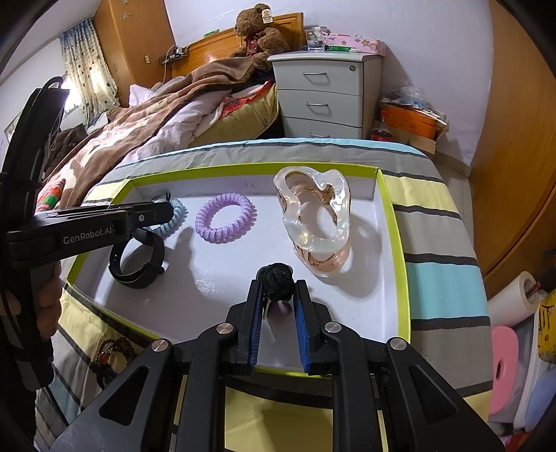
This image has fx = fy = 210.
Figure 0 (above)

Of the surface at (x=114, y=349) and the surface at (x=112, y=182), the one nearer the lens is the surface at (x=114, y=349).
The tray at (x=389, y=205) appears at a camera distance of 13 cm.
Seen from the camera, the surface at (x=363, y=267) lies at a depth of 14 cm.
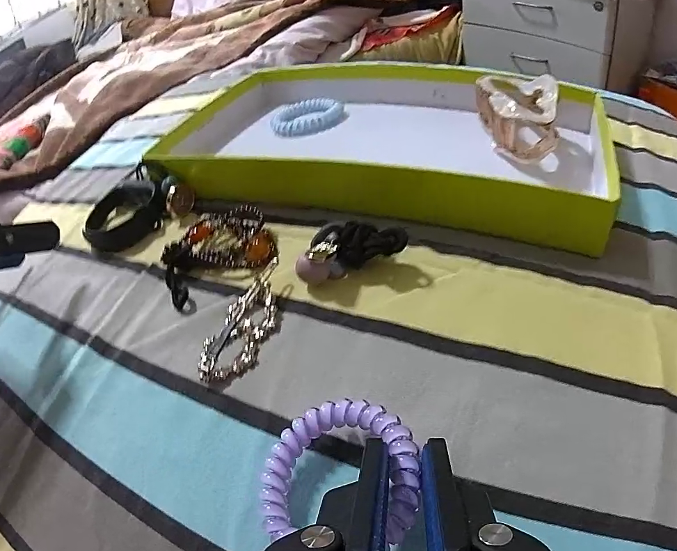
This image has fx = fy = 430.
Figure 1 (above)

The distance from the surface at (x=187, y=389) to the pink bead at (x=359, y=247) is 9 cm.
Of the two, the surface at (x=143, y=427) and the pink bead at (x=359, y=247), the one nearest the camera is the surface at (x=143, y=427).
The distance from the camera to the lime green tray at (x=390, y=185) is 20 cm.
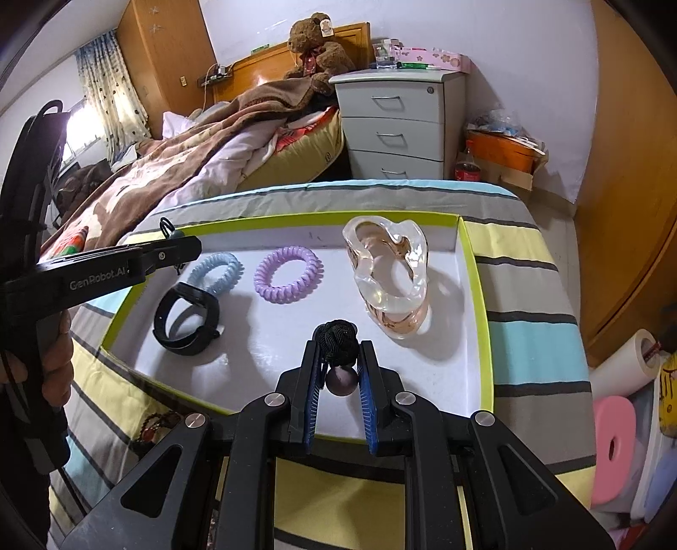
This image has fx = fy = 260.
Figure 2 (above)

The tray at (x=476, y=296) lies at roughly 13 cm from the camera.
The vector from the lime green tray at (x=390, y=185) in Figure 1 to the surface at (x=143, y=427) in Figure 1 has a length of 15 cm.
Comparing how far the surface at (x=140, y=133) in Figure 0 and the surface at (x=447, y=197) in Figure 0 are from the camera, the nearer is the surface at (x=447, y=197) in Figure 0.
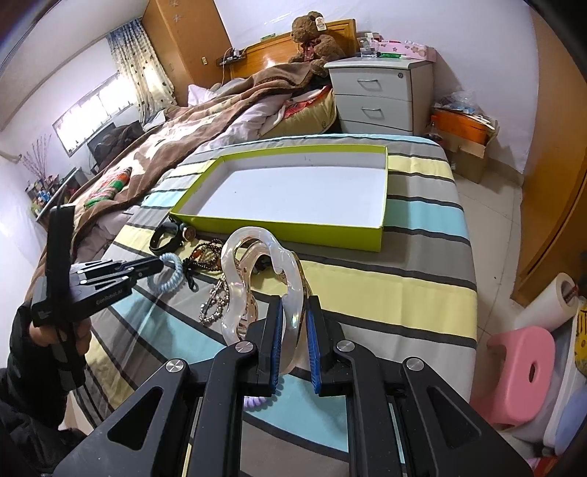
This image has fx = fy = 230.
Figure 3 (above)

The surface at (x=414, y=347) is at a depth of 14 cm.
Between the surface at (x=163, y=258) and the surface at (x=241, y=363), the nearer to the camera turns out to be the surface at (x=241, y=363).
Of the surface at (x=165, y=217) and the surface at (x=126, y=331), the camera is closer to the surface at (x=126, y=331).
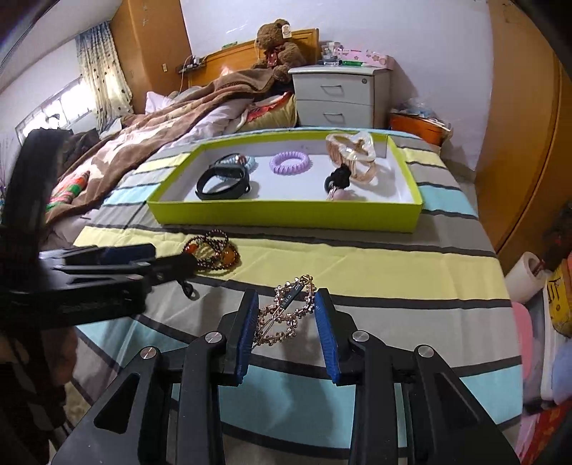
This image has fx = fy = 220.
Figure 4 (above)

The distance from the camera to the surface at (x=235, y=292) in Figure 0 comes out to 14 cm.
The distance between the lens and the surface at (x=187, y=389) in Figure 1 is 16 cm.
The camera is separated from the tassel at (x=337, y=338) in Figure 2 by 11 cm.
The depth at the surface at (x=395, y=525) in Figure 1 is 11 cm.
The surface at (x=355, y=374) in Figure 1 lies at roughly 15 cm from the camera.
